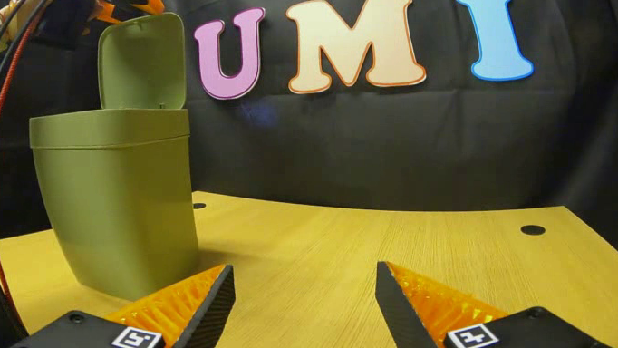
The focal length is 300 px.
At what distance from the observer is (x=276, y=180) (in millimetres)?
880

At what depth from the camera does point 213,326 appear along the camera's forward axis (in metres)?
0.106

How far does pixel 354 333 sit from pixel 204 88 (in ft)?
3.038

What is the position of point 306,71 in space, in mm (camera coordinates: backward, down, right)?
(-764, -325, -6)

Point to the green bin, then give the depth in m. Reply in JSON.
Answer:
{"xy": [119, 203], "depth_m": 0.282}

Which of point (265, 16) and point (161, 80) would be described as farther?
point (265, 16)

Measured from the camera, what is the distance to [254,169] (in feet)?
2.966

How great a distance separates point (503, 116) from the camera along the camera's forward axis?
590 mm

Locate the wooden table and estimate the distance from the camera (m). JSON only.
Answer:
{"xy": [362, 275], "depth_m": 0.434}

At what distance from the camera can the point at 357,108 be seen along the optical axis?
734 mm

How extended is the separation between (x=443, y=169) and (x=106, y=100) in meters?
0.790

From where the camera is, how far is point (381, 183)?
75.6cm

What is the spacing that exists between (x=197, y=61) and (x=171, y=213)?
76.7 cm

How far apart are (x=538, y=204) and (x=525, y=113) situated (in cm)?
28.2

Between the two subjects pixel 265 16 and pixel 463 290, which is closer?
pixel 463 290

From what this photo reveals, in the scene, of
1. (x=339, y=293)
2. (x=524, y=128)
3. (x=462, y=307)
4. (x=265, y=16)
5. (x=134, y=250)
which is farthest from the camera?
(x=265, y=16)

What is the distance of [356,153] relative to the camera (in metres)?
0.763

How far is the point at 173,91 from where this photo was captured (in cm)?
44.2

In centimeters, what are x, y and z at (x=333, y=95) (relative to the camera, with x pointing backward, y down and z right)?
(-75.1, -23.8, 6.8)
